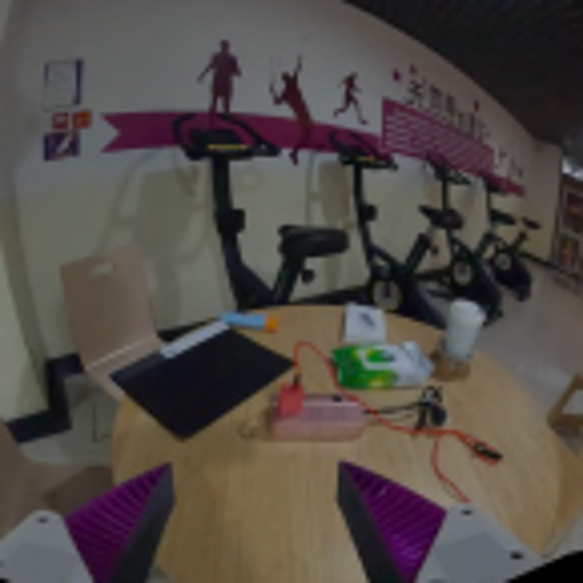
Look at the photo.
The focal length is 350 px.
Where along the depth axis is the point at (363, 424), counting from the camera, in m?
Around 0.552 metres.
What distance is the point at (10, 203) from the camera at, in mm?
Around 1238 millimetres.
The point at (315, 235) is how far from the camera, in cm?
The camera is 127.6 centimetres from the point at (315, 235).
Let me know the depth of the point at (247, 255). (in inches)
About 94.7 inches from the camera.
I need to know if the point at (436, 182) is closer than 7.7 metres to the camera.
yes
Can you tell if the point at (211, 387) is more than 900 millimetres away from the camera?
no
